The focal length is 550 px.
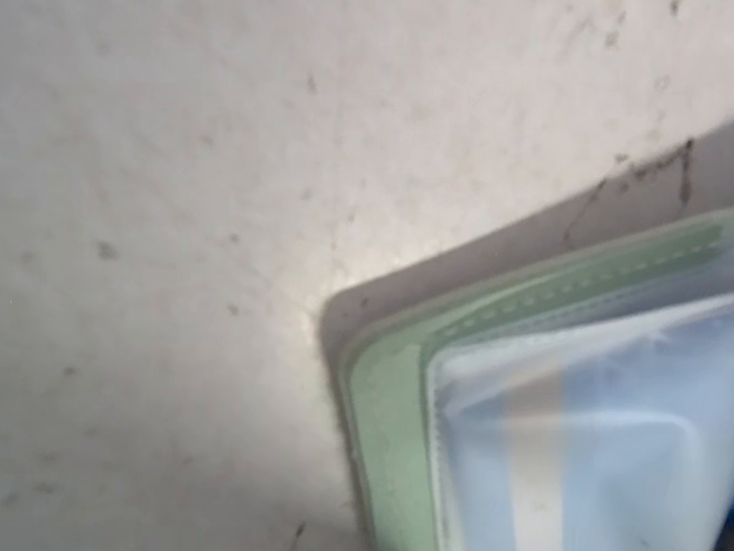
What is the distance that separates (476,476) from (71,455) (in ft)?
0.19

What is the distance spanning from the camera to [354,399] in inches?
2.86

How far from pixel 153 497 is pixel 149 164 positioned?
0.04 m

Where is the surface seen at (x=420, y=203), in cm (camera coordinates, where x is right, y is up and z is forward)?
(0.7, 0.8, 6.5)

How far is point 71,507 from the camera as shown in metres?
0.06

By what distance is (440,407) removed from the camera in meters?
0.08

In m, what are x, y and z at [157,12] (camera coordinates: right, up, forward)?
(-0.018, 0.021, 0.049)

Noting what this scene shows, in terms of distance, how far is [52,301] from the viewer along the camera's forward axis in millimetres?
55

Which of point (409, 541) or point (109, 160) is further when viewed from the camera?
point (409, 541)

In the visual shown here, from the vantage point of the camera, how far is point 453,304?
0.236ft

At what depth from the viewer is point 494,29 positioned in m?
0.06

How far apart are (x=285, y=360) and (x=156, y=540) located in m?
0.03

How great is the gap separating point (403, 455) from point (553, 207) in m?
0.04

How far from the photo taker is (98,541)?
6.7 cm

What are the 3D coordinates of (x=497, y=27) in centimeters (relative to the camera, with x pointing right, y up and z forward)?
(1.4, 2.5, 6.1)

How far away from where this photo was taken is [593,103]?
0.227 ft

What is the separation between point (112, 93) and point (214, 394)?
0.03 meters

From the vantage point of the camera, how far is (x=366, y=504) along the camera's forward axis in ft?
0.27

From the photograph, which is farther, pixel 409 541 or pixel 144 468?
pixel 409 541

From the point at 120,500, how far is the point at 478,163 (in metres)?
0.06
